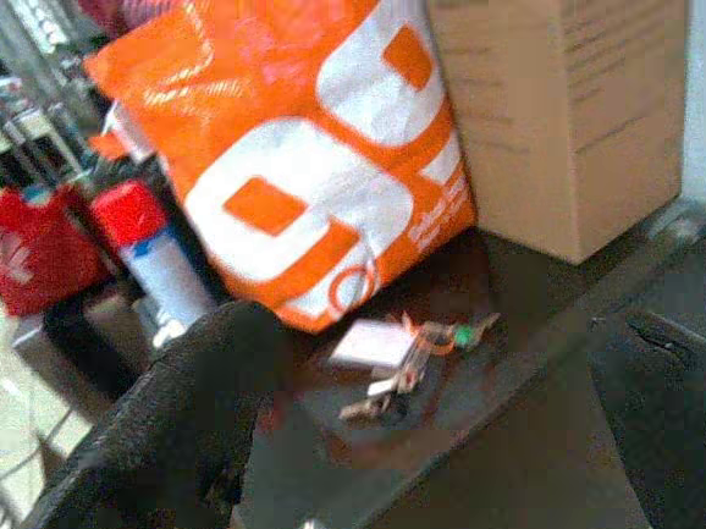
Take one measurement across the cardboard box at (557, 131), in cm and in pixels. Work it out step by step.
True size ≈ 22.2 cm
Edges: (461, 131), (682, 131)
Size in pixels = 682 - 461 = 221 px
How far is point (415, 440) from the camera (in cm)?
39.6
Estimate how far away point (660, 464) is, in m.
0.077
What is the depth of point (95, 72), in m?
0.413
